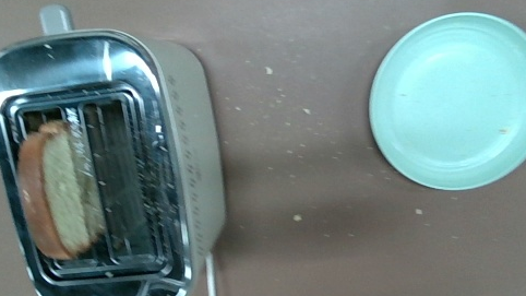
Lengthwise, the bread slice comes in at around 4.2 inches.
The bread slice is approximately 2.4 inches in width.
From the camera's viewpoint, the farther of the bread slice and the mint-green plate is the mint-green plate.
